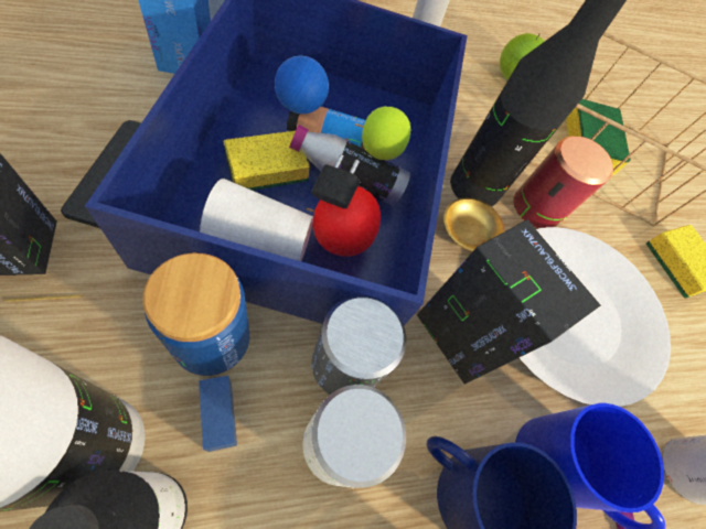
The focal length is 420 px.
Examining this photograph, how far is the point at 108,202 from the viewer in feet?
1.23

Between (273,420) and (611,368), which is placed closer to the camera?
(273,420)

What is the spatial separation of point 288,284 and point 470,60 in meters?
0.57

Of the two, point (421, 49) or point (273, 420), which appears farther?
point (421, 49)

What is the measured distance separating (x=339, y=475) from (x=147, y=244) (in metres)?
0.27

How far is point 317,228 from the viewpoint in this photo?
463mm

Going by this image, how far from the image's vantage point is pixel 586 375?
488 millimetres

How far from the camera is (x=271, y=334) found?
454mm

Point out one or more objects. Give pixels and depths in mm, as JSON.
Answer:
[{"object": "sponge", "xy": [682, 258], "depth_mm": 565}, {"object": "mug", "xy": [502, 487], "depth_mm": 421}, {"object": "plug", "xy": [337, 184], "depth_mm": 425}, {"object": "bowl", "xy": [472, 223], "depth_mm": 565}]

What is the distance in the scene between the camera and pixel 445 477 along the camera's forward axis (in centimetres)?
40.4

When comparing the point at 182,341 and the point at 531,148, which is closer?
the point at 182,341

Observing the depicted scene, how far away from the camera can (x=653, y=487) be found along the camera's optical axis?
0.36 meters

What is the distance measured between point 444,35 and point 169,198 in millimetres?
412

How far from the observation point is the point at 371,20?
564 millimetres

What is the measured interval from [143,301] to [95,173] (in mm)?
264

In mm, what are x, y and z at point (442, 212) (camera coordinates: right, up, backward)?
(122, 71, -570)

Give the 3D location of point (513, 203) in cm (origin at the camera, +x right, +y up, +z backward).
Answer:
(22.7, 8.7, -59.4)

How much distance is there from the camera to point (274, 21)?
23.52 inches
